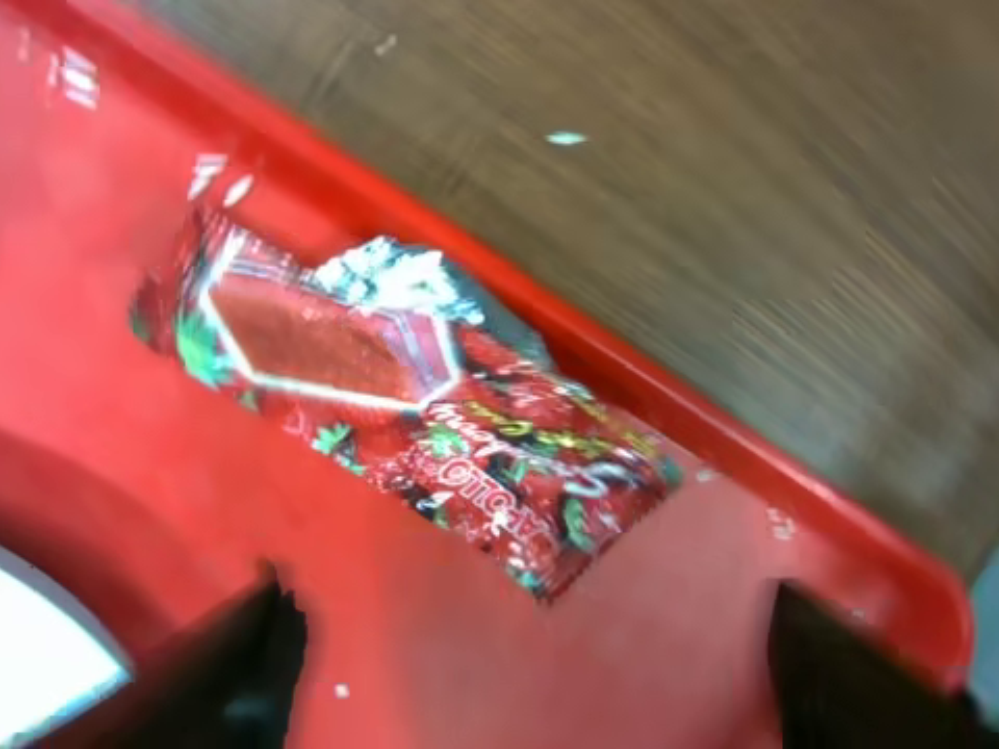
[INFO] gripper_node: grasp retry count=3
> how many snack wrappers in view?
One
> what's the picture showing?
A close-up of a red snack wrapper with strawberry-like artwork and a crumpled silvery patch, lying on a red tray next to a brown wood-like surface, with dark gripper tips at the bottom.
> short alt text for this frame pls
Shiny snack wrapper on a red tray
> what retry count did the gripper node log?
3
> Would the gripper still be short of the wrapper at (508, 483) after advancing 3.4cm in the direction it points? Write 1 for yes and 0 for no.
1
